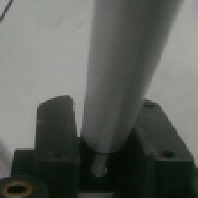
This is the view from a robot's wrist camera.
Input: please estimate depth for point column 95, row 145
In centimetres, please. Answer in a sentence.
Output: Point column 95, row 145 sits 8 cm from the camera.
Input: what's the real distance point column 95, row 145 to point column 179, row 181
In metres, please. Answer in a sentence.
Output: The straight-line distance between point column 95, row 145 and point column 179, row 181 is 0.02 m.
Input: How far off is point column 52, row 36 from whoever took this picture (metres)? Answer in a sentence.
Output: Point column 52, row 36 has a depth from the camera of 0.25 m.
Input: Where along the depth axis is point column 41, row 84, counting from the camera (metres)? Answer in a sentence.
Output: The distance between the lens and point column 41, row 84 is 0.24 m.
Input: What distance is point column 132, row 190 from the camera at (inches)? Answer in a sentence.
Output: Looking through the camera, point column 132, row 190 is about 3 in away.
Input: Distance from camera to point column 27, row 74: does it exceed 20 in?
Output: No.
